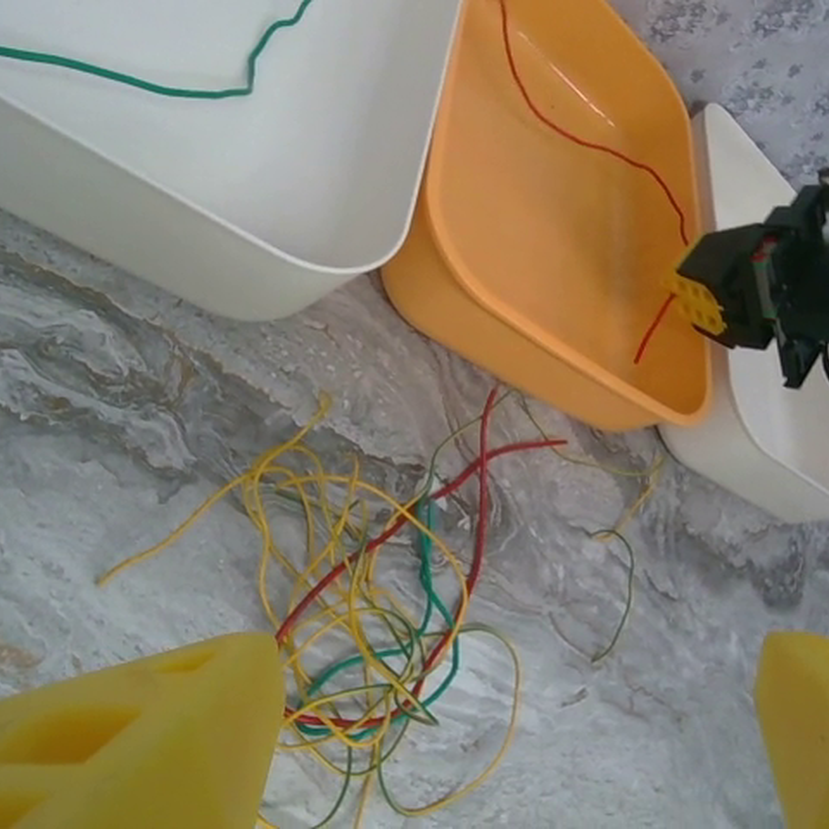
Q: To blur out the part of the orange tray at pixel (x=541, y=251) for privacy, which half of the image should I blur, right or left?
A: right
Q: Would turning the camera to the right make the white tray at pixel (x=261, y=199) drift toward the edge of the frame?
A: yes
